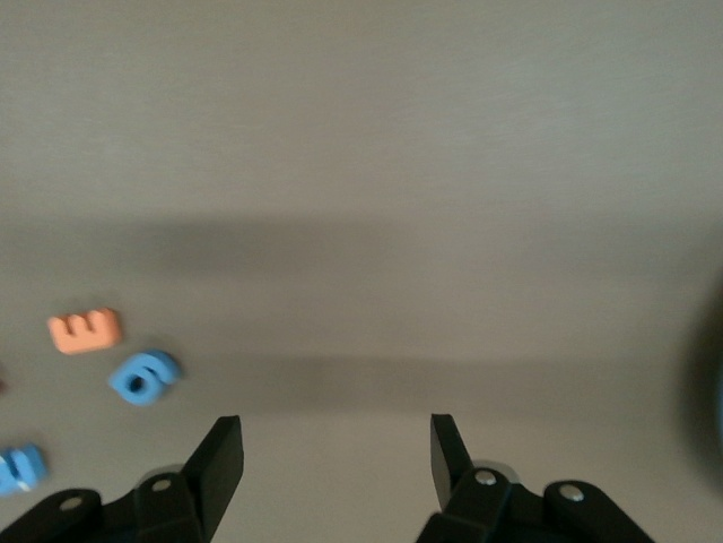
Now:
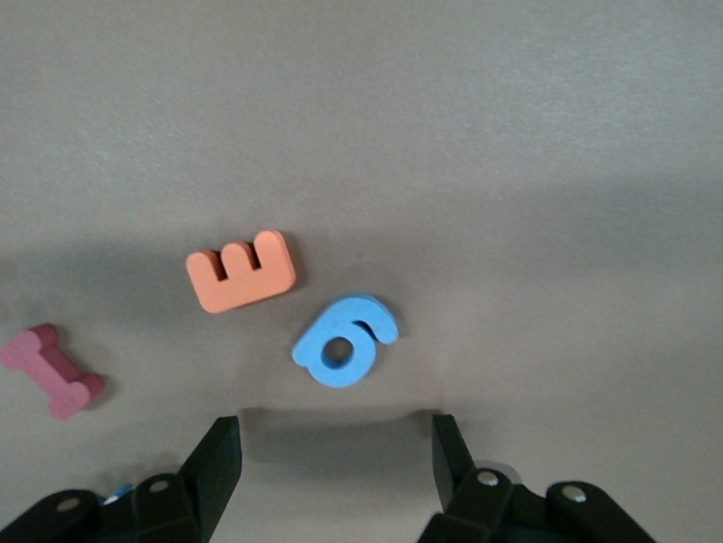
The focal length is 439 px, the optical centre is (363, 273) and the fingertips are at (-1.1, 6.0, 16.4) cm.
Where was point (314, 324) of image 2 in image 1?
[120, 366]
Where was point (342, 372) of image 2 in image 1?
[139, 396]
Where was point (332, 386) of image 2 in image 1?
[133, 403]
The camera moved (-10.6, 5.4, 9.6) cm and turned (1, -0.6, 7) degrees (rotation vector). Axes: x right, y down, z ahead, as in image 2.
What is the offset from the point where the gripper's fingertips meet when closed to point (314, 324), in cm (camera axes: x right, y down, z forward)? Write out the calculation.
Match in image 1: (120, 366)
Lens distortion: small
With the camera's turn undone = (120, 366) rotated by (-1, 0.6, -7) degrees = (138, 402)
Disparity in x = 138 - 314 = -176 px
Pixels from centre = 138 - 363 = -225 px
Depth = (focal length · move right - pixels from centre · move ahead) / disparity = (439 · (-10.6) - (-225) · 9.6) / (-176) = (-4653.4 - (-2160)) / (-176) = -2493.4 / (-176) = 14.2 cm
Right of the camera = (x - centre x) · depth / focal length = (314 - 363) · 14.2 / 439 = -1.6 cm
Down from the camera = (y - centre y) · depth / focal length = (324 - 273) · 14.2 / 439 = 1.6 cm
From the fingertips = (right, down, depth) - fingertips = (-1.6, 1.6, 14.2) - (-1.1, 6.0, 16.4) = (-0.5, -4.4, -2.2) cm
If I closed now, would that point be between the fingertips? no
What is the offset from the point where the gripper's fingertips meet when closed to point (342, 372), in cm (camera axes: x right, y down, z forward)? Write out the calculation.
Match in image 1: (139, 396)
Lens distortion: small
With the camera's turn undone = (139, 396) rotated by (-1, 0.6, -7) degrees = (161, 430)
Disparity in x = 161 - 342 = -181 px
Pixels from centre = 161 - 363 = -202 px
Depth = (focal length · move right - pixels from centre · move ahead) / disparity = (439 · (-10.6) - (-202) · 9.6) / (-181) = (-4653.4 - (-1939.2)) / (-181) = -2714.2 / (-181) = 15.0 cm
Right of the camera = (x - centre x) · depth / focal length = (342 - 363) · 15.0 / 439 = -0.7 cm
Down from the camera = (y - centre y) · depth / focal length = (372 - 273) · 15.0 / 439 = 3.4 cm
From the fingertips = (right, down, depth) - fingertips = (-0.7, 3.4, 15.0) - (-1.1, 6.0, 16.4) = (0.4, -2.6, -1.4) cm
If I closed now, would that point be between the fingertips? no
